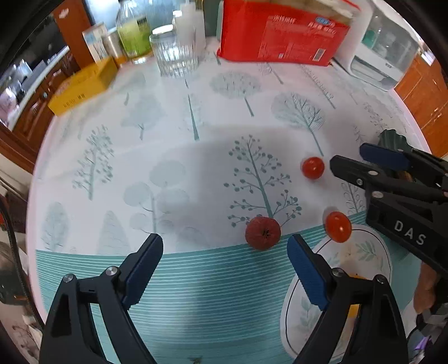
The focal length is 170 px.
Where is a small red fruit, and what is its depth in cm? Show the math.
Position in the image: (263, 233)
Edges: (245, 230), (280, 236)
Apparent size = √((280 − 245)² + (236 − 230)²) = 36 px
Actual size ≈ 3.3 cm
Depth = focal length × actual size / apparent size = 170 × 3.3 / 36 = 15.6 cm
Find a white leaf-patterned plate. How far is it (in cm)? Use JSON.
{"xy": [363, 256], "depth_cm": 16.0}
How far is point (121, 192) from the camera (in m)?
0.19
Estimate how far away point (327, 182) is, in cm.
19.2
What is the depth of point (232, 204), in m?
0.18
